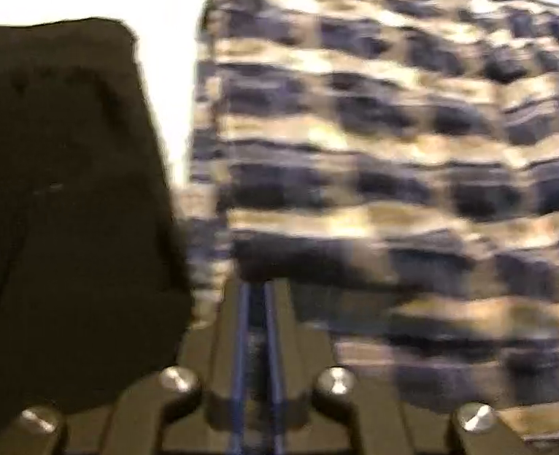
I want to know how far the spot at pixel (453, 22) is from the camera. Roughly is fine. 235 millimeters
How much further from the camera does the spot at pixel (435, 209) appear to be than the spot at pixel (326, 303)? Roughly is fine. 25 millimeters
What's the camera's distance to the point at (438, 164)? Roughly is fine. 182 millimeters
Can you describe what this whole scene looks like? A gripper with two fingers points into the scene from the bottom, over a blue and cream checked cloth on the right. A dark, plain piece of what looks like fabric lies on the left, and a bright white area shows between them at the top. The picture is somewhat blurry.
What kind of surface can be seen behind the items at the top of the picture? A bright white, plain-looking surface shows there, though it is too washed out to say what it is.
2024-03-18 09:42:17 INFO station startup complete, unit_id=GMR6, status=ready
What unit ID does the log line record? The log line records the unit ID as GMR6.
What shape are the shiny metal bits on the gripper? They are round, like small domed screw or pin heads.
